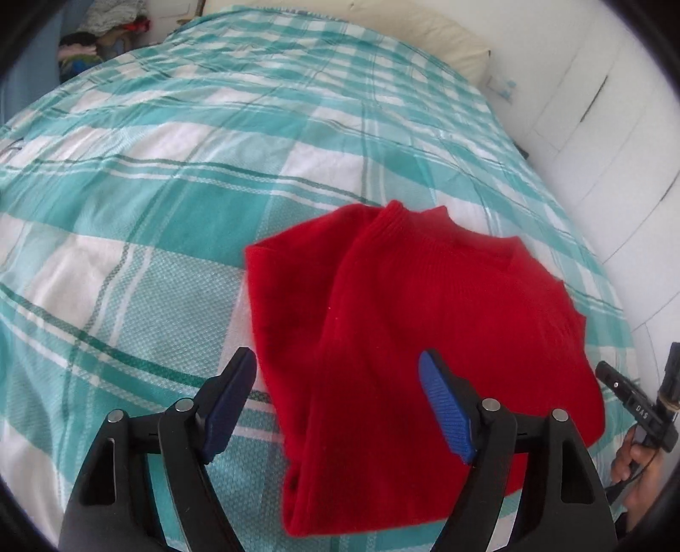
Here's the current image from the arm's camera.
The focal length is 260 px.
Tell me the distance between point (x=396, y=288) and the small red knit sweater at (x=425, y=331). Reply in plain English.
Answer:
They're about 0.037 metres apart.
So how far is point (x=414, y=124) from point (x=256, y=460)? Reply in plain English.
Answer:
Roughly 0.608 metres.
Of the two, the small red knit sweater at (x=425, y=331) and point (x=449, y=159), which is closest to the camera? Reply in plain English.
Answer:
The small red knit sweater at (x=425, y=331) is in front.
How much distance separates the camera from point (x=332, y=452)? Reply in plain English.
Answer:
0.104 metres or so.
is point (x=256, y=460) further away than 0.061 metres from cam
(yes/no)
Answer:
Yes.
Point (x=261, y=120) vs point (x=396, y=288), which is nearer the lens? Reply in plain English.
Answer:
Closer: point (x=396, y=288)
